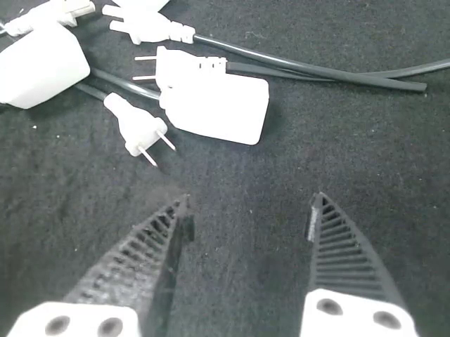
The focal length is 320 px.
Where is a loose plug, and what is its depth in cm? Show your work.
Position in the image: (135, 129)
Edges: (126, 148), (146, 111)
Span in the image = sqrt((146 - 126)**2 + (148 - 111)**2) = 42 px
True span ~ 2.3 cm
Depth = focal length * true span / span in the image = 320 * 2.3 / 42 = 17.5 cm
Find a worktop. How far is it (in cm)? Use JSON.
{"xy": [365, 155], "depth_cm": 16.4}
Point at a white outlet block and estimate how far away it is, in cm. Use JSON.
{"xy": [219, 105], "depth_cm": 16.3}
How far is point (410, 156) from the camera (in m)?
0.161
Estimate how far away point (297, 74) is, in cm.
18.0
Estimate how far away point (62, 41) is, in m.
0.174
